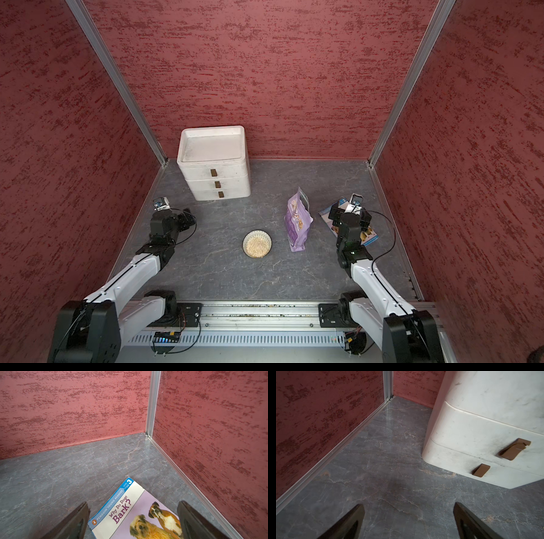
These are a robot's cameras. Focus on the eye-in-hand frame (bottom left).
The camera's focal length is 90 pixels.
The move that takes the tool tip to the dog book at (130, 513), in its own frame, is 6 mm left, 144 mm down and 86 mm forward.
